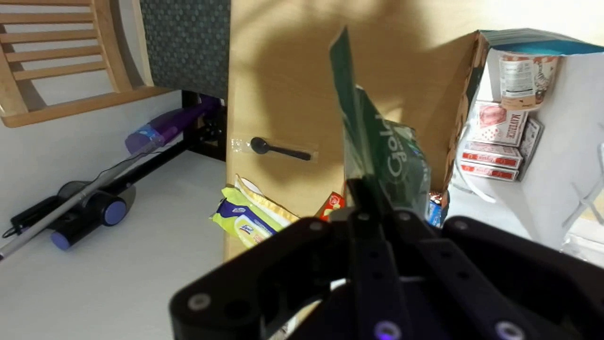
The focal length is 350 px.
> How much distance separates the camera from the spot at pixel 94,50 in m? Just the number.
1.055
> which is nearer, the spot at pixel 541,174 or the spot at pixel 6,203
spot at pixel 541,174
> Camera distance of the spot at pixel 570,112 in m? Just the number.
0.411
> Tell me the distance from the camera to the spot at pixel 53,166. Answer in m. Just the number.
1.070
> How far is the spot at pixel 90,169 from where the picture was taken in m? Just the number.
1.210
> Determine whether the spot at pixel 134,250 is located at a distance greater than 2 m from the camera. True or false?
false
